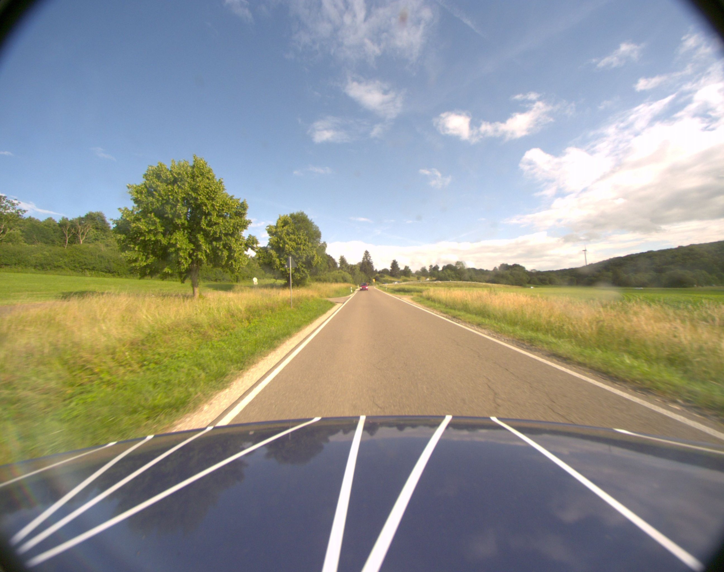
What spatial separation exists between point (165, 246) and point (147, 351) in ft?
46.6

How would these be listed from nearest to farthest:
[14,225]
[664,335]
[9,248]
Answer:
[664,335] < [9,248] < [14,225]

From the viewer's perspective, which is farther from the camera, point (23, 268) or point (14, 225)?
point (14, 225)

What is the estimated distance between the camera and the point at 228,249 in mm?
16733

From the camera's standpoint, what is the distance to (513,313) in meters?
10.1

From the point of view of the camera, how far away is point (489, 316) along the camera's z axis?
11.0 meters

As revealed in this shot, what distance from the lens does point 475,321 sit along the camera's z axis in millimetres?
9977

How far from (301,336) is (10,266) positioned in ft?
184

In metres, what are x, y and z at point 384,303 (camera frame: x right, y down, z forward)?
(1.67, 1.19, 20.19)

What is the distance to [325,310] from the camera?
16.0 metres

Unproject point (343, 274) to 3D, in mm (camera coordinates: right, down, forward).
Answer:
(-5451, -4106, 71232)

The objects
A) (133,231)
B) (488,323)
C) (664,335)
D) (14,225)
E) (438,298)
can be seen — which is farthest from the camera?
(14,225)

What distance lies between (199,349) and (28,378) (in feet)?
9.21

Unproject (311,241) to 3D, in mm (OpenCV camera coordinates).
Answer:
(-8462, -7596, 41012)

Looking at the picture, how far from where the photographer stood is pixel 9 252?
36.9 m

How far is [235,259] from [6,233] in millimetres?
66294

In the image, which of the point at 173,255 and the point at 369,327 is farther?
the point at 173,255

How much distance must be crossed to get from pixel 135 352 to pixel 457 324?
9.75 m

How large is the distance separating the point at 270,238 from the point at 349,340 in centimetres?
3279

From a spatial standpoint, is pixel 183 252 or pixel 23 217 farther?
pixel 23 217

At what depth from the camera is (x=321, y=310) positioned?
1645 cm

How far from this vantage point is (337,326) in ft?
33.8

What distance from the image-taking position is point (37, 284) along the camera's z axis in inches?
998
